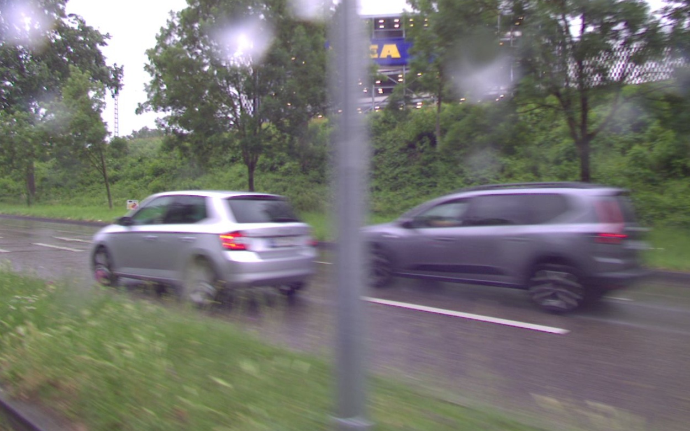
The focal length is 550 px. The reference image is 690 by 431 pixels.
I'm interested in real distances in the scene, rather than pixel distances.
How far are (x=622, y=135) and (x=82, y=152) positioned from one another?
28.4m

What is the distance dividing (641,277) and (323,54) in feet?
17.3

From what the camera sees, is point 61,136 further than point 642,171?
Yes

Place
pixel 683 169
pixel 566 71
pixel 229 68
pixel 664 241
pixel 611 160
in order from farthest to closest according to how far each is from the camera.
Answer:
1. pixel 229 68
2. pixel 611 160
3. pixel 683 169
4. pixel 566 71
5. pixel 664 241

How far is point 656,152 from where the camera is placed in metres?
21.1

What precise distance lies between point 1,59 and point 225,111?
33894mm

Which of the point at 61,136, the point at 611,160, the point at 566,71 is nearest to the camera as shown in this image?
the point at 566,71

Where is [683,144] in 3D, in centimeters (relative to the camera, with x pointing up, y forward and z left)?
(237, 1891, -1157)

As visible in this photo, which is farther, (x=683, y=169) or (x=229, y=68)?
(x=229, y=68)

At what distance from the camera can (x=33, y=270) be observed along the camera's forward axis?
1054cm

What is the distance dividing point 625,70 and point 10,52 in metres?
48.7

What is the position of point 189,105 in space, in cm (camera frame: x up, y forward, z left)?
(473, 2393, 686)

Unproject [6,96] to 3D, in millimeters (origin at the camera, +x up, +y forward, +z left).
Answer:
(10466, 48950, 30703)

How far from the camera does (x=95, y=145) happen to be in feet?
103

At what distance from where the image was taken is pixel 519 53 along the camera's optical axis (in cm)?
1452

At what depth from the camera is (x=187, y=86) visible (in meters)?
24.1

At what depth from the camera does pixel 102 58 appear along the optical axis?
174 ft

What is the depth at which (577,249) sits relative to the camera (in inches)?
270

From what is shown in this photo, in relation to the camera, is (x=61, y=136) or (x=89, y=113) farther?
(x=89, y=113)

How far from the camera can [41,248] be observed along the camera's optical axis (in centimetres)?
1499

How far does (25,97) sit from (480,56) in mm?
52638

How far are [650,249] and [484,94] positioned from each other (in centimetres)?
867

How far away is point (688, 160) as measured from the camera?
18792 mm
